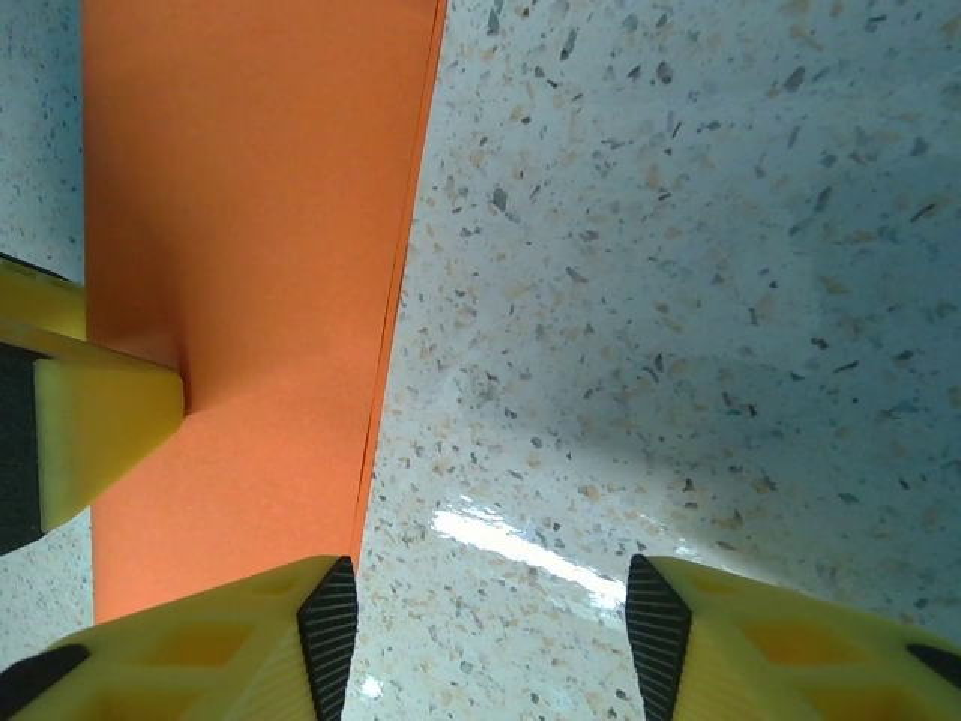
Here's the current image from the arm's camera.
To center the orange paper sheet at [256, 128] on the tool axis, the gripper moves 2.1 in left and 2.4 in up.
The camera is separated from the orange paper sheet by 5.3 in.
